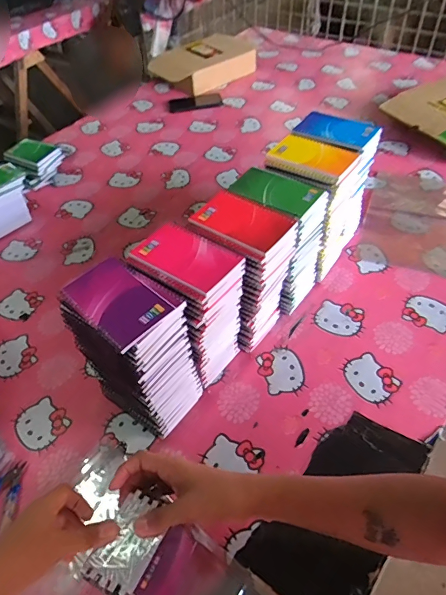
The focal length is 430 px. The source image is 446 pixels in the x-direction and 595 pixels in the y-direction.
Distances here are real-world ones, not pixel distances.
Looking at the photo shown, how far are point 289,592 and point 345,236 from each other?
24.97 inches

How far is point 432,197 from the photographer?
41.64 inches

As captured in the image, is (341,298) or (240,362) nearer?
(240,362)

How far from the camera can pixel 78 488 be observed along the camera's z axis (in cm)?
60.0

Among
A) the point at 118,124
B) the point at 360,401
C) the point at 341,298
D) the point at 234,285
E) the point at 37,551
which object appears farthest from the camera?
the point at 118,124

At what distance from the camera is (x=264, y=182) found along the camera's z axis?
2.262ft

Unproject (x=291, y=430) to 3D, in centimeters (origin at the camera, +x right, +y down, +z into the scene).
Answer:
(10.3, 20.1, 64.1)

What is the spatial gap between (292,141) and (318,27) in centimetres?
132.3

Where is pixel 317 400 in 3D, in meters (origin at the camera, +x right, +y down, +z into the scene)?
(0.149, 0.162, 0.673)

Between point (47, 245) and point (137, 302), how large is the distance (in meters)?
0.560

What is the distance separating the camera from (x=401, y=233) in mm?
968

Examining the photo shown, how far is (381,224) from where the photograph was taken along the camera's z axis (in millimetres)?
986

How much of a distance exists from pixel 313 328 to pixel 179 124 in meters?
0.868

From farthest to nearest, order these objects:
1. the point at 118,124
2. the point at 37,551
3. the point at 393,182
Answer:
the point at 118,124, the point at 393,182, the point at 37,551

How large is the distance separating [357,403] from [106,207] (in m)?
0.733

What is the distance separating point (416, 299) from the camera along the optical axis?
0.814 meters

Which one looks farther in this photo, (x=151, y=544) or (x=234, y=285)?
(x=234, y=285)

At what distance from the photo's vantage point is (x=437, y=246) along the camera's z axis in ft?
3.095

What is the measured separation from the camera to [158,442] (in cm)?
63.6

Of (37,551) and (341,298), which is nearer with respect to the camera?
(37,551)

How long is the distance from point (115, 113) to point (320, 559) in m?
1.381

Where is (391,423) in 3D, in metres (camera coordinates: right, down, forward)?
(0.254, 0.190, 0.646)

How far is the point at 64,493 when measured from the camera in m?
0.454
